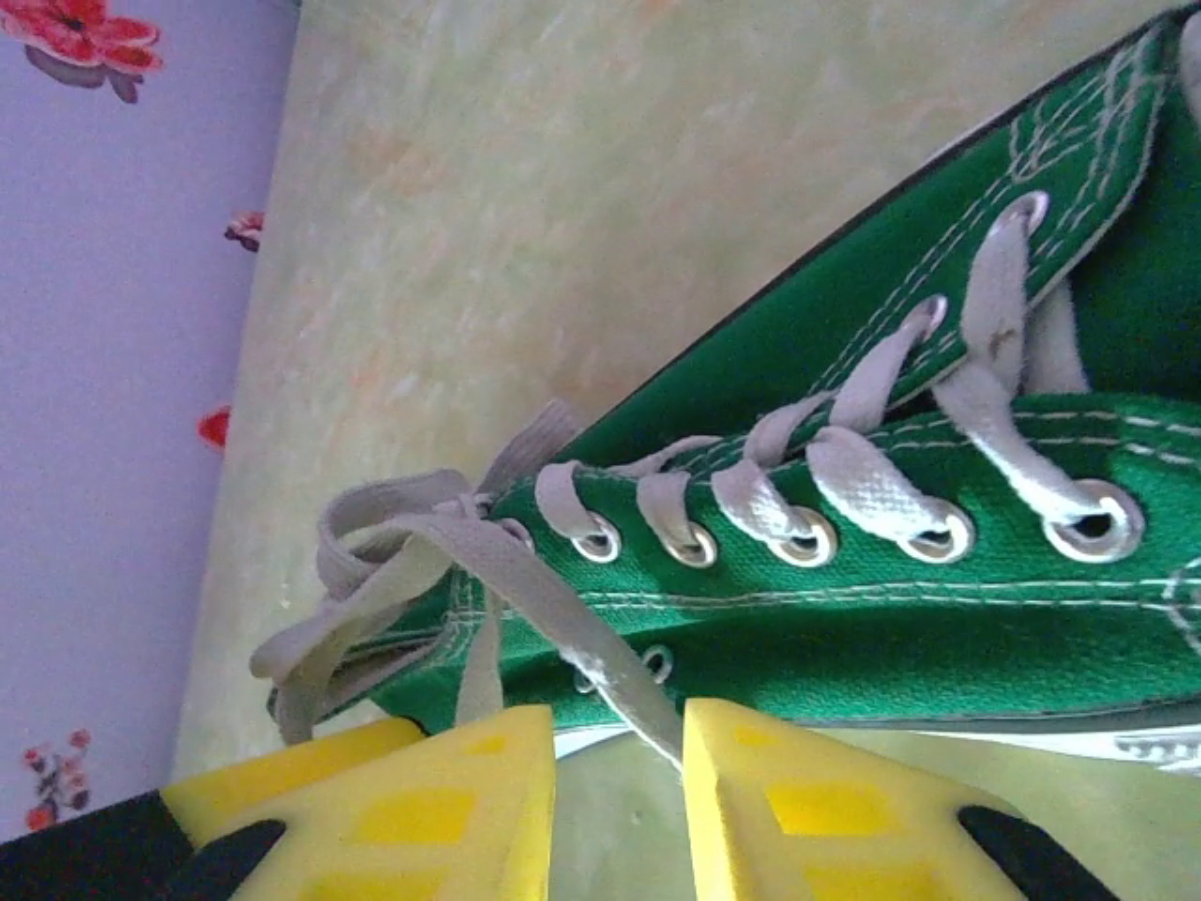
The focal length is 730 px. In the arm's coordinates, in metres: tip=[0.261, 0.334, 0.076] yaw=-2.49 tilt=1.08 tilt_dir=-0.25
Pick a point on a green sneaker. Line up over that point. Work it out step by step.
Green sneaker: at (903, 505)
Spot straight below the gripper: (885, 721)
Gap right in the image: about 0.034 m
Gap up in the image: about 0.026 m
Image right, in the arm's axes = (cos(yaw), sin(yaw)) = (cos(-2.49), sin(-2.49)) = (-0.795, -0.606)
Image up, in the arm's axes = (-sin(yaw), cos(yaw)) = (0.606, -0.795)
Move = gap right * image right + gap up * image up = 0.034 * (-0.795, -0.606) + 0.026 * (0.606, -0.795) = (-0.011, -0.041) m
Target = tip + move = (0.261, 0.334) + (-0.011, -0.041) = (0.250, 0.293) m
Distance to move = sqrt((-0.011)^2 + (-0.041)^2) = 0.042 m
Lined up before moving (within 0.02 m)? 0.042 >= 0.02, so no
